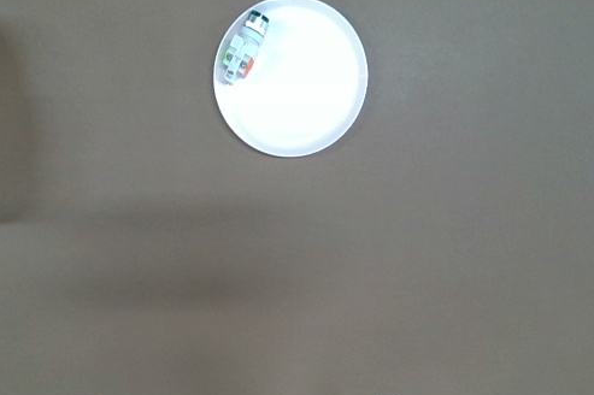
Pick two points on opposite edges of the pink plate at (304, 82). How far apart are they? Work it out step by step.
Physical size ≈ 18.6 cm
Edges: (212, 76), (368, 76)
Apparent size = 368 − 212 = 156 px
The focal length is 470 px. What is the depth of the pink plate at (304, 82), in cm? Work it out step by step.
Depth = focal length × physical size / apparent size = 470 × 18.6 / 156 = 56.0 cm
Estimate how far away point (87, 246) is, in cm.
62.5
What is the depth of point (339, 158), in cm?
59.0
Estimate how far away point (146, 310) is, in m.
0.644
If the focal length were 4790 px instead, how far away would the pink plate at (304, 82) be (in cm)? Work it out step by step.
Depth = focal length × physical size / apparent size = 4790 × 18.6 / 156 = 571.1 cm
